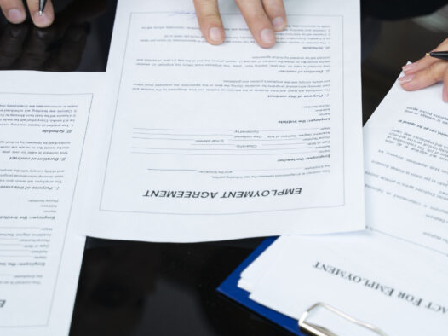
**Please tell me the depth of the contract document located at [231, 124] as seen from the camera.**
29.3 inches

